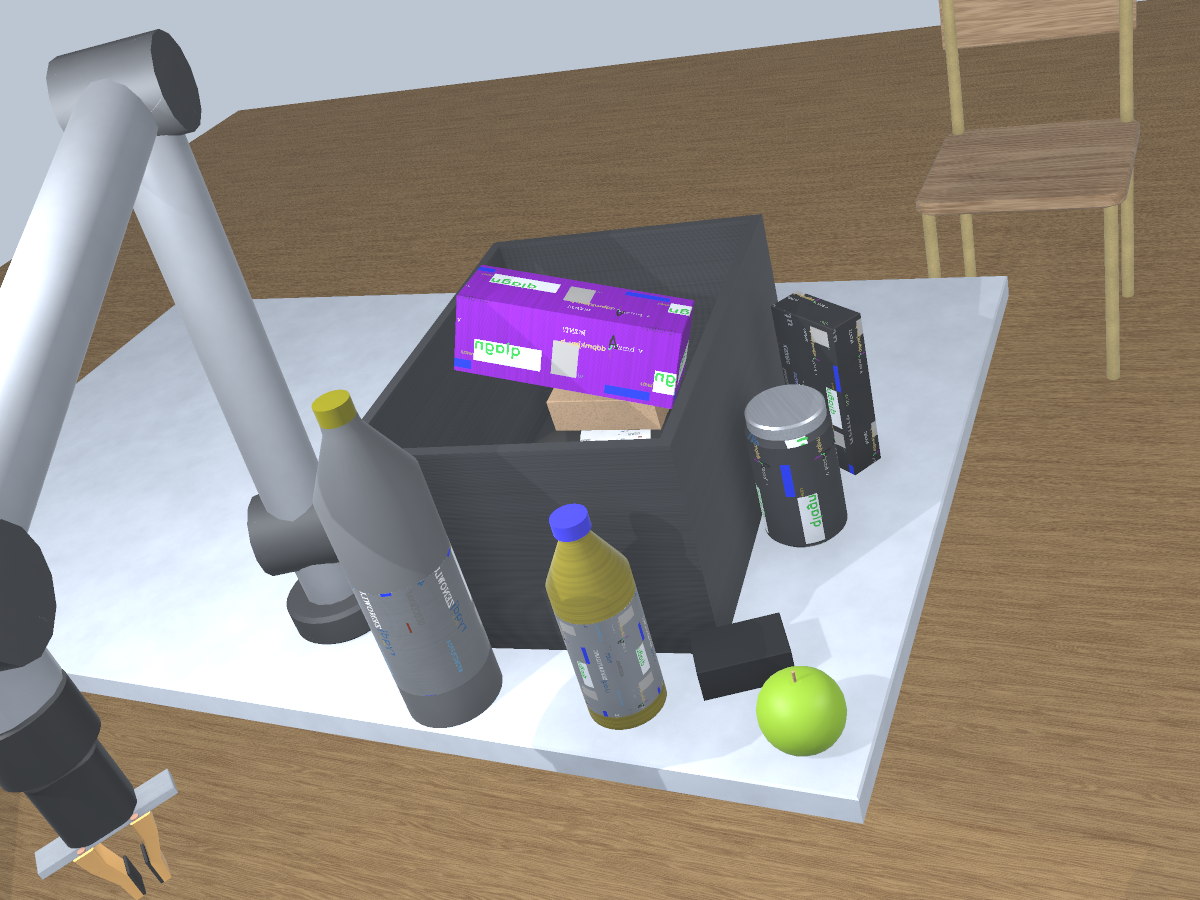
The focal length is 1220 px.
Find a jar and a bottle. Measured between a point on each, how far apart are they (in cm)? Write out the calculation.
Jar: pixel (795, 465), depth ≈ 107.2 cm
Bottle: pixel (402, 568), depth ≈ 95.6 cm
Offset in the image plane ≈ 33.6 cm
Depth offset = 107.2 - 95.6 = 11.6 cm
Distance = sqrt(offset in the image plane^2 + depth offset^2) = sqrt(33.6^2 + 11.6^2) = 35.5 cm
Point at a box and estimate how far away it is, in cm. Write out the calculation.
Position in the image: (740, 655)
Edges: (695, 667), (789, 645)
Size in the image = sqrt((789 - 695)^2 + (667 - 645)^2) = 97 px
Real size ≈ 7.8 cm
Depth = focal length * real size / size in the image = 1220 * 7.8 / 97 = 98.1 cm
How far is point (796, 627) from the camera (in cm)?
104.7
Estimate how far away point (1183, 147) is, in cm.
365.7
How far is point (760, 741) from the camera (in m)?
0.952
